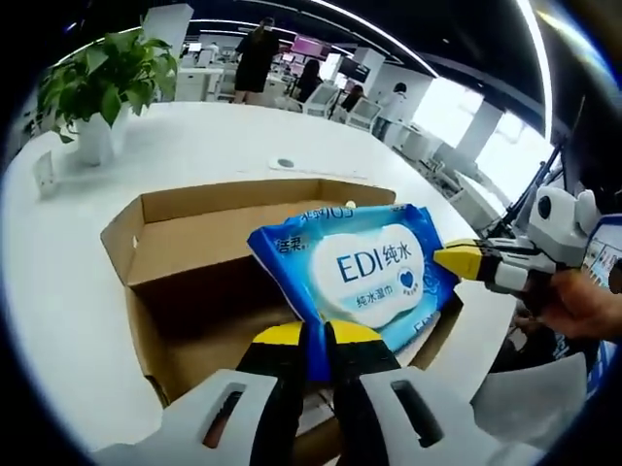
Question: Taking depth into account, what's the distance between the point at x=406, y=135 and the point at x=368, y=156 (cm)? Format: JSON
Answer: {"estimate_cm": 444.5}

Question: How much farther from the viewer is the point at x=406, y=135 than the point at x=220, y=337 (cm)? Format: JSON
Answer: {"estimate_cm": 404.2}

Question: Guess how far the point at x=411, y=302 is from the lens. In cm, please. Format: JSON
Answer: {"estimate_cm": 14.5}

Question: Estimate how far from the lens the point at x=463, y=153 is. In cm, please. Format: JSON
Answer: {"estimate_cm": 362.5}

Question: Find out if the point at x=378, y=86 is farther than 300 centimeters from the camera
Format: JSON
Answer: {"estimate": true}

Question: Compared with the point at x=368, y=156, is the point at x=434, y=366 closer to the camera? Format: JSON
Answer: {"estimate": true}

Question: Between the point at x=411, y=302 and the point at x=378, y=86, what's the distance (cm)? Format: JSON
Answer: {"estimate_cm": 708.0}

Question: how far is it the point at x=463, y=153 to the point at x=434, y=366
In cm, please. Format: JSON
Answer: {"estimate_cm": 504.9}

